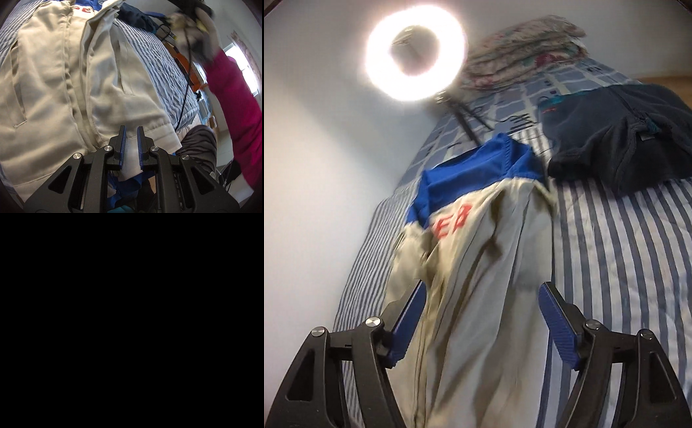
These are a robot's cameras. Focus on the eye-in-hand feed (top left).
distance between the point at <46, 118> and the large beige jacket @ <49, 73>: 74 mm
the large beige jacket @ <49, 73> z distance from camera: 114 mm
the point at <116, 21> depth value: 313 mm
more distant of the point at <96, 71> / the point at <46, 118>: the point at <96, 71>
